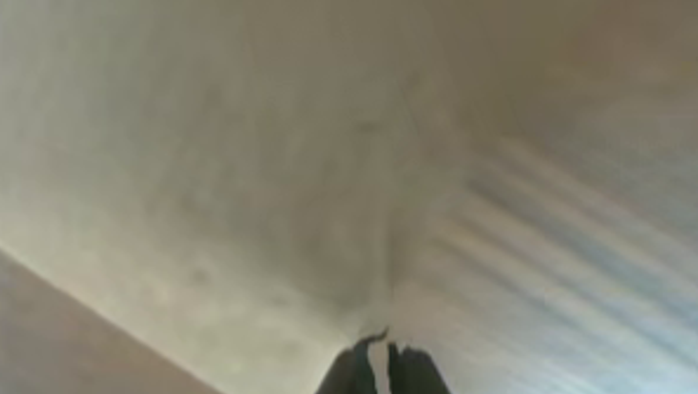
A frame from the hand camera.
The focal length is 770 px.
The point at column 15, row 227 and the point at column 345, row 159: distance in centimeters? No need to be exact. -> ~10 centimeters
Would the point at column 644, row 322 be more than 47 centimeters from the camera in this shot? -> no
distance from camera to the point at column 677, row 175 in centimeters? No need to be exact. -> ~19 centimeters
